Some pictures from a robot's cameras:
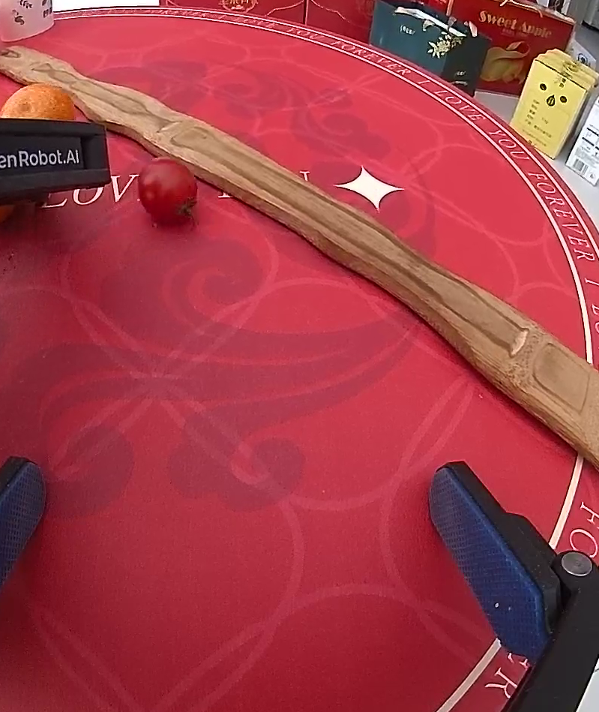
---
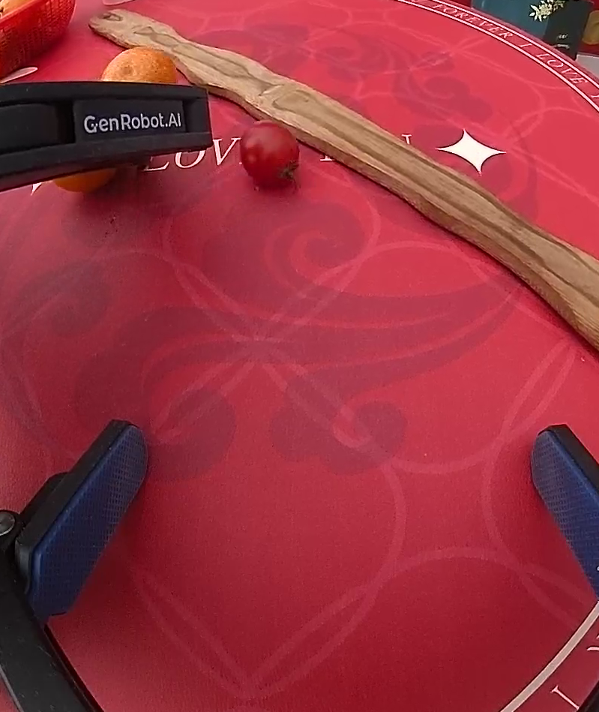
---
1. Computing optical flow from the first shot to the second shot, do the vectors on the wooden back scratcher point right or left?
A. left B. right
B
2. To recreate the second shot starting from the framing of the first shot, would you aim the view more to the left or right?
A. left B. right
A
